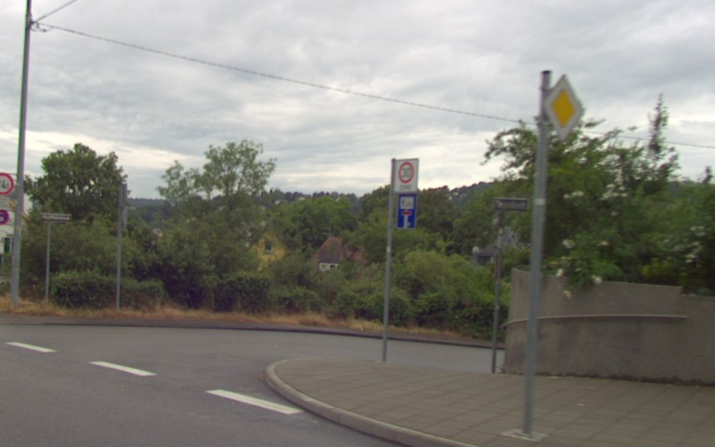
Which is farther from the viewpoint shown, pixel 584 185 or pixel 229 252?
pixel 229 252

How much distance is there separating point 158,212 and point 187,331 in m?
6.31

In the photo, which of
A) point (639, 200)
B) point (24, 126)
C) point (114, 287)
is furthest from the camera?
point (114, 287)

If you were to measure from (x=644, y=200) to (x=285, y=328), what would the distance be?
12692mm

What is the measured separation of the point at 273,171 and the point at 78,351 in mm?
35987

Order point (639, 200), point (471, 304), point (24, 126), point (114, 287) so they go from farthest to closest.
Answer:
point (471, 304) → point (114, 287) → point (24, 126) → point (639, 200)

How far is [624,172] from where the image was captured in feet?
40.8

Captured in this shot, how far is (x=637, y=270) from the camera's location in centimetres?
1034

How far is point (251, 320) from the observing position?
21713mm

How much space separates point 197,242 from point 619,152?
13.6 meters

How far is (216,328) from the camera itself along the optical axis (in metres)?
19.5

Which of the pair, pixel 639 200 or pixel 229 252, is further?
pixel 229 252

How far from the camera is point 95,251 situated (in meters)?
20.3

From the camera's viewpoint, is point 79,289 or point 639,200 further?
point 79,289

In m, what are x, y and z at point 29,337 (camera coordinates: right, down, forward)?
(-6.49, 2.20, 13.37)

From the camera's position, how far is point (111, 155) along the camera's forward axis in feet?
147

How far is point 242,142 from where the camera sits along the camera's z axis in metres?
46.5

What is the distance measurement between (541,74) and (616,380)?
483 cm

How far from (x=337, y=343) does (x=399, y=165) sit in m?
7.27

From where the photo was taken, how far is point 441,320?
88.3 feet

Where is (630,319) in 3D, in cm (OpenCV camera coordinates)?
(331, 118, 985)

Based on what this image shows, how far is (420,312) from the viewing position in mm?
26023

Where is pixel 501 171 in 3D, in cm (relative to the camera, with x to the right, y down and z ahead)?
(253, -93, 1409)
